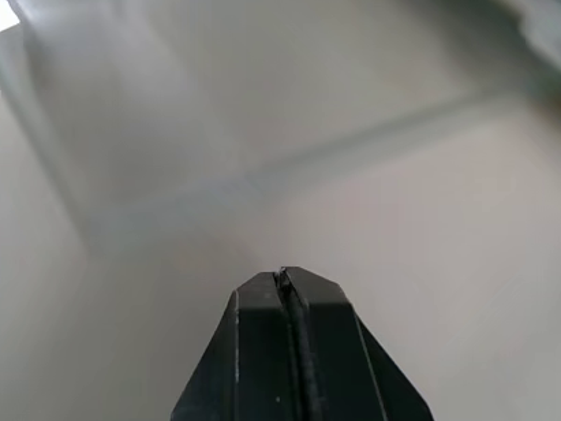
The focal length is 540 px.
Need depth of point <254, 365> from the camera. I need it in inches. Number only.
2.6
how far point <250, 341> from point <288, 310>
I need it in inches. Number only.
0.4
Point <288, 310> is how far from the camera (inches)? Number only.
3.0
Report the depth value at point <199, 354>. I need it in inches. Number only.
2.8
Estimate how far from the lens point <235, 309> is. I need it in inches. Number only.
3.0
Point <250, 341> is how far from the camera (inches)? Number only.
2.7
